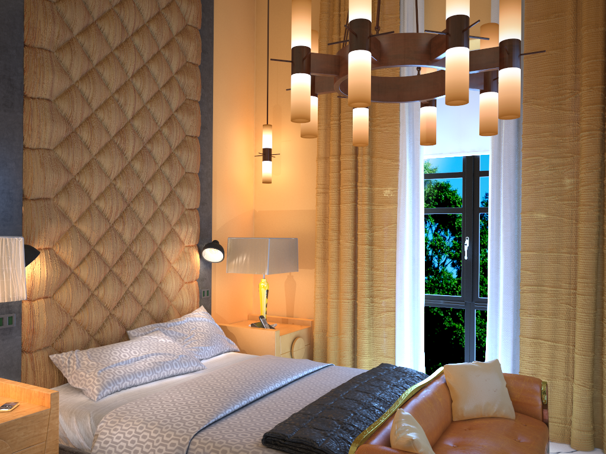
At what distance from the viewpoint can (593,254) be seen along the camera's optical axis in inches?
139

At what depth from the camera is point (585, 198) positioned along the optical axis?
11.6 ft

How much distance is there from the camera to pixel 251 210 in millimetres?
5090

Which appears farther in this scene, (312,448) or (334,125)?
(334,125)

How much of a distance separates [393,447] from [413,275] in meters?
2.29

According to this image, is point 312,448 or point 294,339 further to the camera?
point 294,339

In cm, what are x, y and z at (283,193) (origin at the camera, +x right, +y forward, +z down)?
(-18, 496, -43)

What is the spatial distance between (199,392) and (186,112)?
227cm

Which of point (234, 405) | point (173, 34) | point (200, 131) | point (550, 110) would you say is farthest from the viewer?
point (200, 131)

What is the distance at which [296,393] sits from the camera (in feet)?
9.61

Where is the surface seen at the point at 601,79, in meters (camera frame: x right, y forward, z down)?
(2.00, 3.51, -1.06)

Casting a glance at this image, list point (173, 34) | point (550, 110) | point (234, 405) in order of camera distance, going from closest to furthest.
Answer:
point (234, 405) < point (550, 110) < point (173, 34)

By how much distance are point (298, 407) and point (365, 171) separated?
2228 millimetres

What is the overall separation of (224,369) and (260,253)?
1.23m

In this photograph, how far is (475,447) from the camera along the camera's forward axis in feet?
8.42

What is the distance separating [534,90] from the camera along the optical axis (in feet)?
12.3

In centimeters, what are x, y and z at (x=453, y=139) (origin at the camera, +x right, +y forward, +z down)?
(126, 441, -83)

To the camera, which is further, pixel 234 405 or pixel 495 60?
pixel 234 405

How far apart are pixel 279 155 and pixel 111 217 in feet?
6.30

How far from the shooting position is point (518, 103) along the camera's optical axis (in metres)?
2.17

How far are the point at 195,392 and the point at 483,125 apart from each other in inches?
79.6

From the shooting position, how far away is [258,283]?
5.09 meters

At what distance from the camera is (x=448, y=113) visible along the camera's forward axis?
4.43 meters
